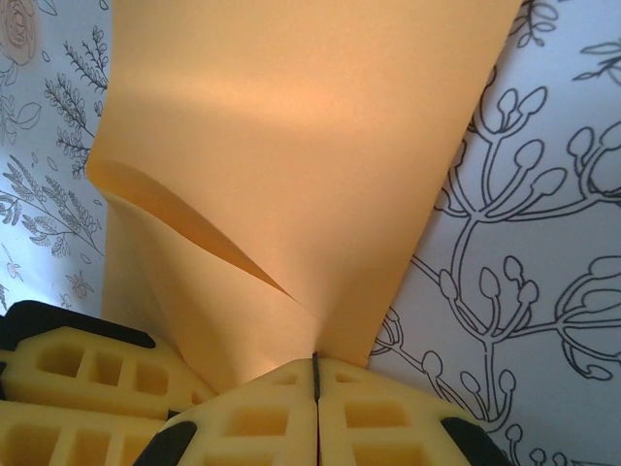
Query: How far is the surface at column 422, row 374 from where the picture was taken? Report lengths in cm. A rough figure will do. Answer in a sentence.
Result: The camera is 8 cm from the surface at column 422, row 374.
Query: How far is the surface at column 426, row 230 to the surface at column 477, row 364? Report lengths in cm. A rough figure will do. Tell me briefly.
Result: Around 3 cm.
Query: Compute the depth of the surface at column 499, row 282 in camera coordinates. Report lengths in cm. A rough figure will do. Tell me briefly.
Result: Roughly 7 cm from the viewpoint.
